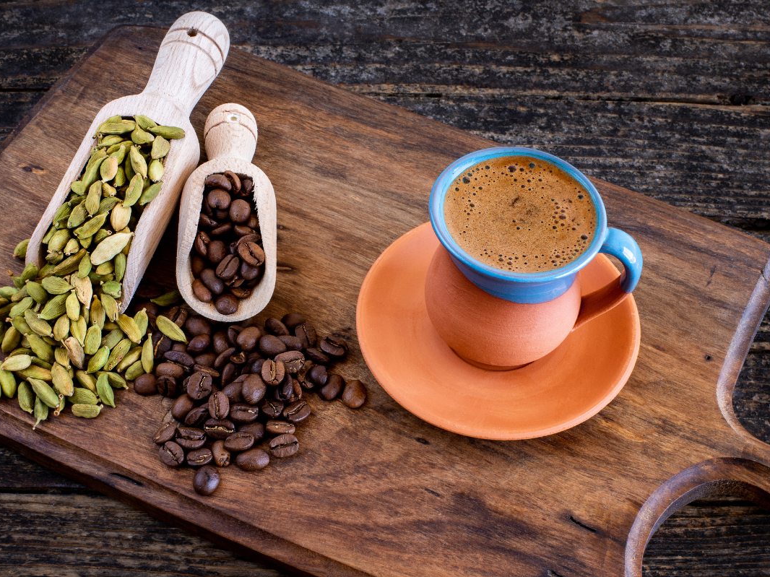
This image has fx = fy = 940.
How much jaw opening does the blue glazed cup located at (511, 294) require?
About 7.8 cm.
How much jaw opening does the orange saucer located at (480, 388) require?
About 10.6 cm.
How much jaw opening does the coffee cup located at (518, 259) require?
About 7.8 cm.
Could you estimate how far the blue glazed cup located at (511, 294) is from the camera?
About 32.1 cm.
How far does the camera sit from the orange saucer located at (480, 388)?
About 36.3 cm.
